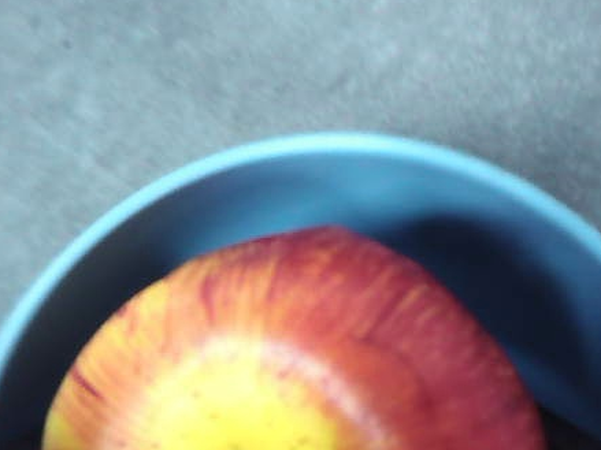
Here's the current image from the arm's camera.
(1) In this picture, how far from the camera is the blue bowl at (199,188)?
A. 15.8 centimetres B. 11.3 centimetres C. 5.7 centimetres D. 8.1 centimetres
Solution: B.
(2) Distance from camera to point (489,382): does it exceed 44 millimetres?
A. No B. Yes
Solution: B.
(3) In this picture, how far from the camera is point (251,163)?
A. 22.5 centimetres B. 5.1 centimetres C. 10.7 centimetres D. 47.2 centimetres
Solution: C.
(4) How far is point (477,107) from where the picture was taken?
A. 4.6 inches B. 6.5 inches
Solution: B.
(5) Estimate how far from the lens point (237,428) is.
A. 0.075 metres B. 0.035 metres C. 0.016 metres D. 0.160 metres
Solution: A.
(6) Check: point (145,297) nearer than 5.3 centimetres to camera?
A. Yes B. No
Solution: B.
